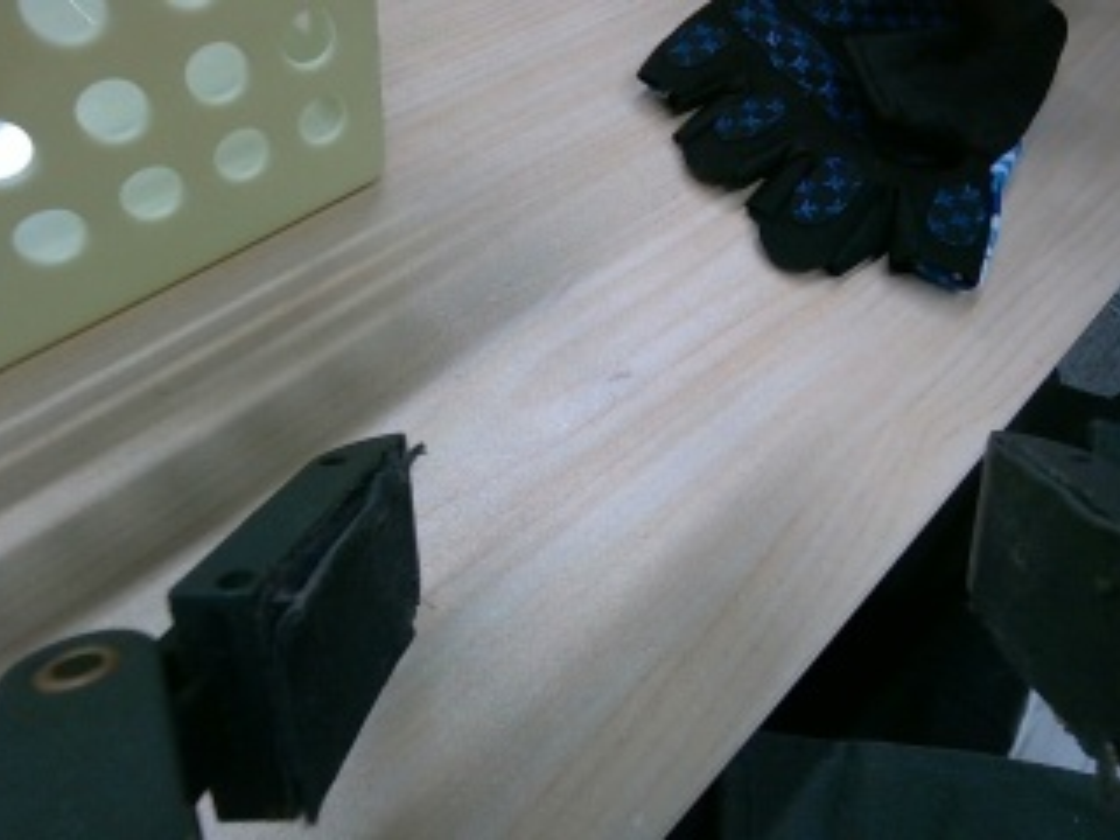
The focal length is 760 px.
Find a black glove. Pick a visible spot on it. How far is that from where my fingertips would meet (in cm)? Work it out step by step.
Where the fingertips would meet: at (702, 470), depth ≈ 11.4 cm
Black glove: at (841, 120), depth ≈ 18.0 cm
Ahead = object depth - fingertip depth = 18.0 - 11.4 = 6.6 cm
Right of the fingertips ≈ 3.9 cm
Down from the fingertips ≈ -7.9 cm
Distance = √(ahead² + right² + down²) = √(6.6² + 3.9² + (-7.9)²) = 11.0 cm
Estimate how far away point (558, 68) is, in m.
0.18
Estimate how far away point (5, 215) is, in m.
0.10
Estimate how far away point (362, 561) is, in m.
0.08
